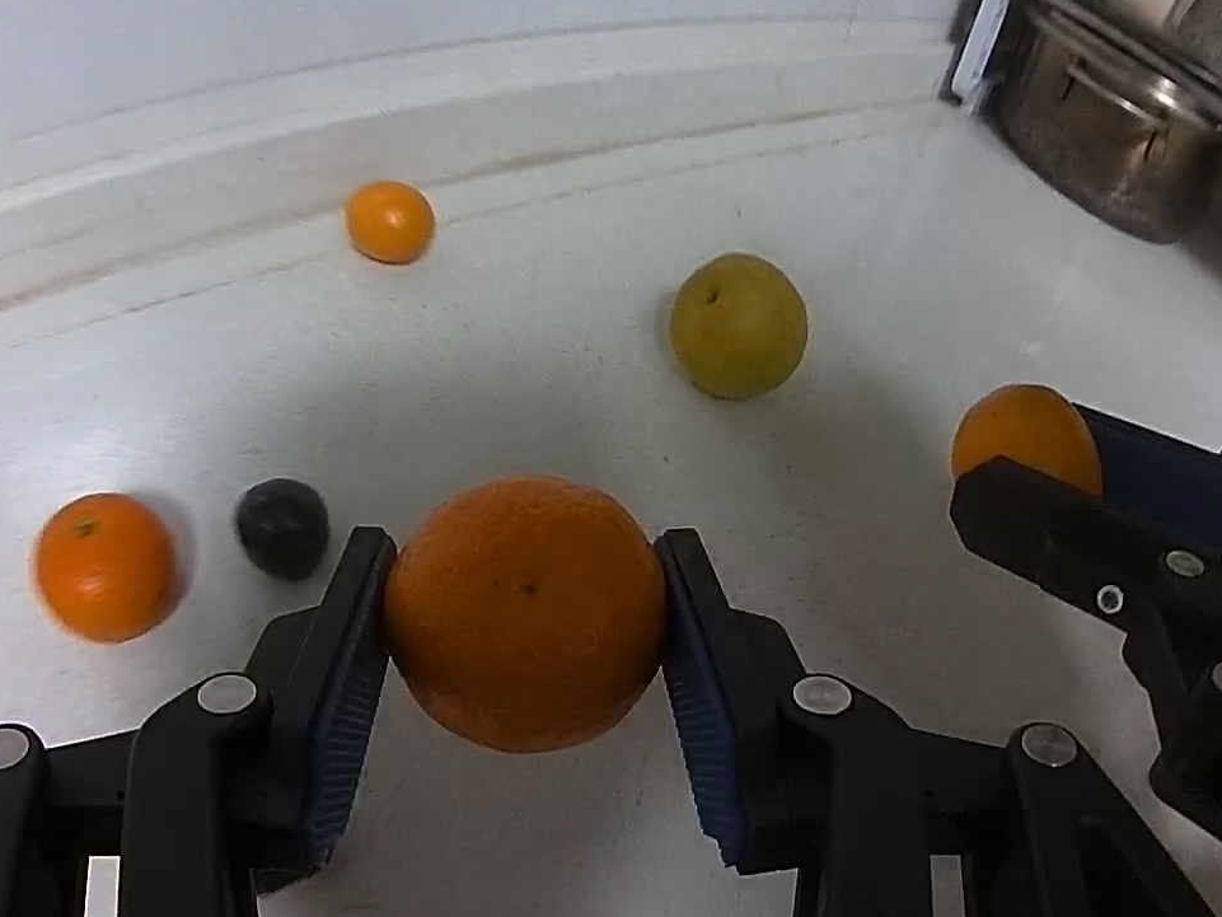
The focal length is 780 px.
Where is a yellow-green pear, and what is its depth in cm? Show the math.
Pixel: (738, 326)
Edges: (704, 264), (768, 392)
Apparent size = √((768 - 704)² + (392 - 264)²) = 143 px
Actual size ≈ 4.8 cm
Distance from the camera = focal length · actual size / apparent size = 780 · 4.8 / 143 = 26.2 cm
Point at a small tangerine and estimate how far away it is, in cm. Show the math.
Pixel: (391, 220)
Edges: (345, 222), (436, 222)
Apparent size = 436 - 345 = 91 px
Actual size ≈ 3.6 cm
Distance from the camera = focal length · actual size / apparent size = 780 · 3.6 / 91 = 30.9 cm
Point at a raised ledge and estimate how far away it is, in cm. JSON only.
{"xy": [23, 210], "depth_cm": 25.2}
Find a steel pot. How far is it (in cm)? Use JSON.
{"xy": [1112, 141], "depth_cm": 39.3}
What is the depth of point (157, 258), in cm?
29.6
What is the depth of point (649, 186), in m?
0.372
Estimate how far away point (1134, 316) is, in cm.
35.4
